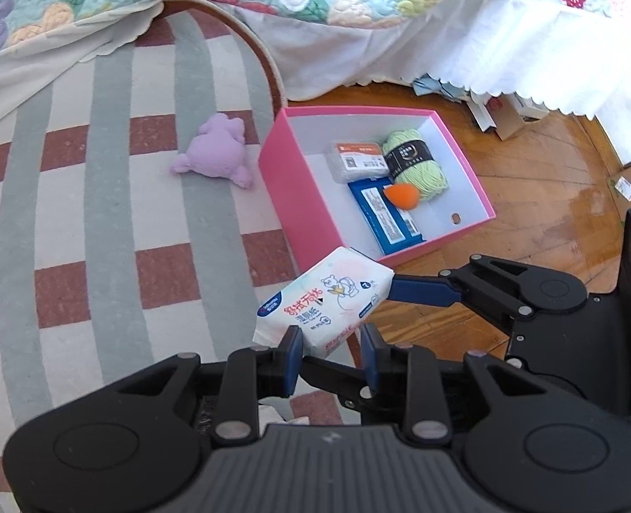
Depth order question: does the striped rug at 101,202 come after pixel 377,311 going away from the camera? -> nope
I'm trying to tell which is farther from the camera, the pink box at 281,166 or pixel 464,378. -> the pink box at 281,166
What distance separates pixel 371,265 from the camera? -> 0.203 m
what depth is pixel 98,155 at -> 0.363 m
What's the z-distance of pixel 495,272 from the camera? -> 0.180 m
